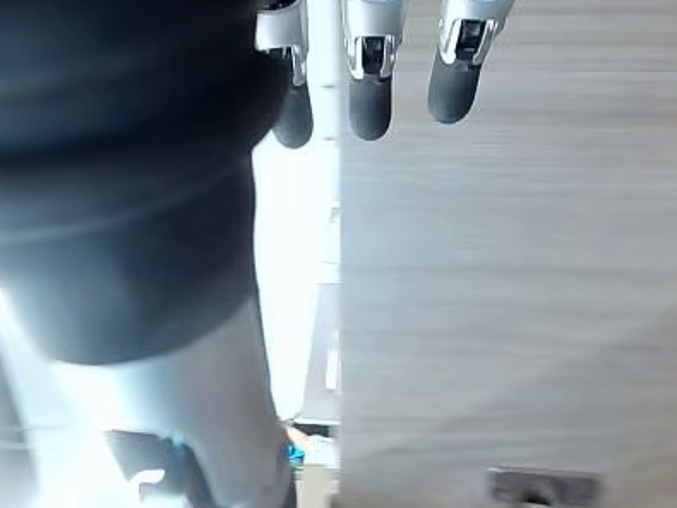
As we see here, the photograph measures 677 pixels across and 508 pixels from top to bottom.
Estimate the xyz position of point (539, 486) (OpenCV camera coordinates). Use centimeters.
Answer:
(11.9, 13.9, 31.6)

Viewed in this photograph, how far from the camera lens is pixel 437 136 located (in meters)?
0.281

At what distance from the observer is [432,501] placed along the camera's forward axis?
1.039 feet

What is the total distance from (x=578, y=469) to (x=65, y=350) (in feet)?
1.060

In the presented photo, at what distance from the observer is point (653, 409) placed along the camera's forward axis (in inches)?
12.17

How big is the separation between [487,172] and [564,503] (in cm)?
20.4

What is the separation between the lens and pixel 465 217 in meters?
0.288

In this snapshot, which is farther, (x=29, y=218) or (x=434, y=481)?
(x=434, y=481)

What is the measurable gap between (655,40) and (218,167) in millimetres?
292

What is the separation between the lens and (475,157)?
28.3cm

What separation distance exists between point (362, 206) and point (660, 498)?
251 mm

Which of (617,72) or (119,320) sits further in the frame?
(617,72)

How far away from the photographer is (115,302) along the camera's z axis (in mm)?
70

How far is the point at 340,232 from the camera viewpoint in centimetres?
28.8

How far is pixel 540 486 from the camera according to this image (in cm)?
31.6

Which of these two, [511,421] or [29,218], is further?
[511,421]

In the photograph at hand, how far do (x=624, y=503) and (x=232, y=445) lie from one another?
0.317 metres

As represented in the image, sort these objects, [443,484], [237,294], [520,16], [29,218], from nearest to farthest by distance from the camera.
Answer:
[29,218], [237,294], [520,16], [443,484]

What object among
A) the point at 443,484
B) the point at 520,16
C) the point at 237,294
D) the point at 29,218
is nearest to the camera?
the point at 29,218

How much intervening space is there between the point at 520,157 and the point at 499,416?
149 mm

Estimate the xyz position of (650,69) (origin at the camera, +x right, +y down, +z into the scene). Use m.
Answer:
(0.161, -0.096, 0.278)

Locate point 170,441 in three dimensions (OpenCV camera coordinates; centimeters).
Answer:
(-2.8, 3.1, 8.3)

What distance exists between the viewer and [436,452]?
1.022 ft
